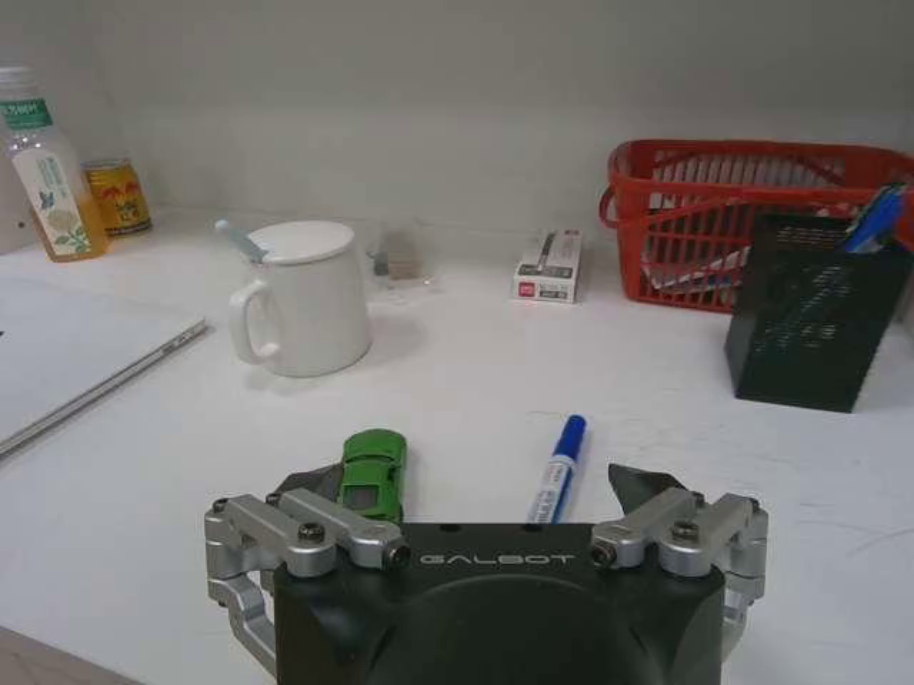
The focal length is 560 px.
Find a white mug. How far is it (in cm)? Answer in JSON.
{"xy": [306, 284], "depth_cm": 38.9}
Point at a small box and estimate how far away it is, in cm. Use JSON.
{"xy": [547, 271], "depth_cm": 52.3}
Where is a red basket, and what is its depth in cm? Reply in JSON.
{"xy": [690, 199], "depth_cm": 43.7}
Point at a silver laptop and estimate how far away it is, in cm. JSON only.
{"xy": [72, 346], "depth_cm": 45.5}
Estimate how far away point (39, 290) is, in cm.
55.7
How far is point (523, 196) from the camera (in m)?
0.67
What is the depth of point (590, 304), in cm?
51.3
